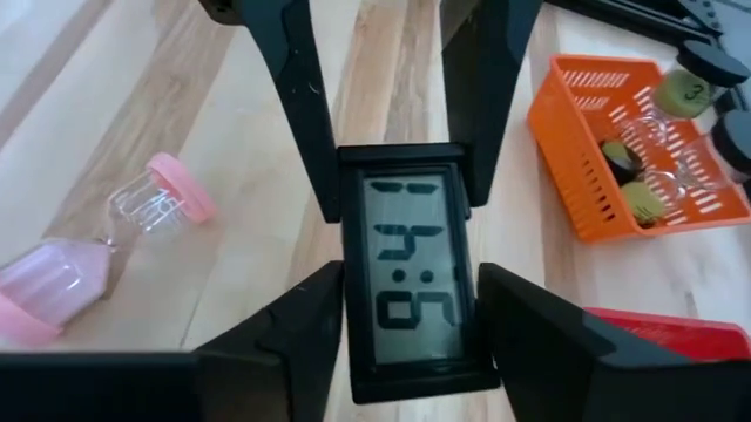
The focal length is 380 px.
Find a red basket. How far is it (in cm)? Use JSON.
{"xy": [708, 340], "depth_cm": 22.6}
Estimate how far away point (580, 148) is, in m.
0.273
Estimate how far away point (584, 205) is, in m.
0.278
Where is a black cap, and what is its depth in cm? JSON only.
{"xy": [731, 130], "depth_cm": 22.4}
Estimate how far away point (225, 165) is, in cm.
24.9
